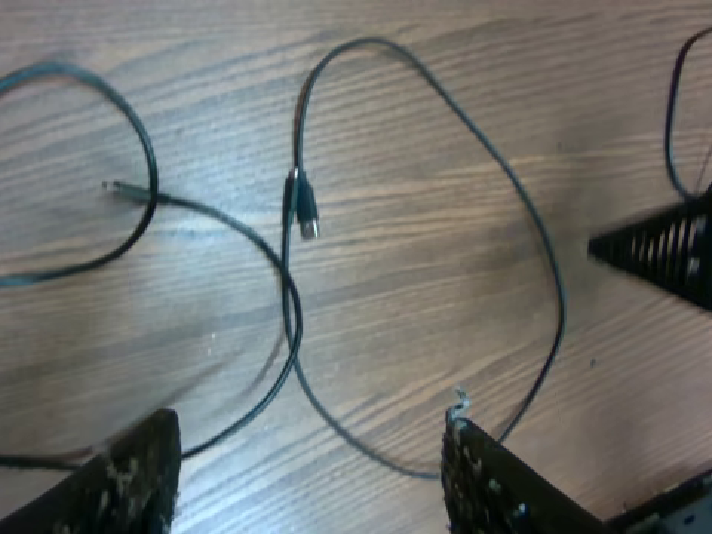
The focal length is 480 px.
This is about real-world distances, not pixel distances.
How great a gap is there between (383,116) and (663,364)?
393 mm

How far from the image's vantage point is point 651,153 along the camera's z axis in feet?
1.641

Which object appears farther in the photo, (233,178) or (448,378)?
(448,378)

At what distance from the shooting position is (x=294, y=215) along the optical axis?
0.356m

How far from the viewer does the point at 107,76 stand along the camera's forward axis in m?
0.302

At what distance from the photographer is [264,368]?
351 mm

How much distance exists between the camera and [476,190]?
41.9cm

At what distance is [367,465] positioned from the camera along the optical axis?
0.389 metres

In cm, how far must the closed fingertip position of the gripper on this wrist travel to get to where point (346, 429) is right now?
30.0

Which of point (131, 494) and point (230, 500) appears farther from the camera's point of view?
point (230, 500)

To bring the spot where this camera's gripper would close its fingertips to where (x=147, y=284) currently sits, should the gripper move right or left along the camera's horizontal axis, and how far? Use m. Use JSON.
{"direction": "left", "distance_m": 0.133}

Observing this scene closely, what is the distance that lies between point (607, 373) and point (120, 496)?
512mm

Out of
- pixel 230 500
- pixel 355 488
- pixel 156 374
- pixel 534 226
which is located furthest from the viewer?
pixel 534 226

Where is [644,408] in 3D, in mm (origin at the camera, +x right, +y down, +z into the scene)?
(293, 145, 512)

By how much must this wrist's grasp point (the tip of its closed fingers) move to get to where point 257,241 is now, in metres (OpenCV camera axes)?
(-0.063, -0.053, 0.249)

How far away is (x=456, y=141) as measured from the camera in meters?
0.409

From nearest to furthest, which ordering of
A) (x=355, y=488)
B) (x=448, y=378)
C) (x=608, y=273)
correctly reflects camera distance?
1. (x=355, y=488)
2. (x=448, y=378)
3. (x=608, y=273)

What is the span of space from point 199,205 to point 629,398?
455mm

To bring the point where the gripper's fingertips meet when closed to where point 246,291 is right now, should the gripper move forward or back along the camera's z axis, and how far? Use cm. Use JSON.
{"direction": "forward", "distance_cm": 24.9}

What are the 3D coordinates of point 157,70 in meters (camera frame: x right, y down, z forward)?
(-0.134, -0.133, 0.314)

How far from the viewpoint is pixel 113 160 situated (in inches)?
12.02

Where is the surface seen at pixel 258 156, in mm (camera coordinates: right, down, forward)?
(-71, -80, 344)

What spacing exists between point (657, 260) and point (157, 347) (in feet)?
1.026

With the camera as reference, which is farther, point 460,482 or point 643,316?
point 643,316

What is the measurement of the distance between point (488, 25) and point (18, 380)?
44.7 cm

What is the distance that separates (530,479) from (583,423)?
0.469 meters

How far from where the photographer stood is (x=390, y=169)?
0.386 metres
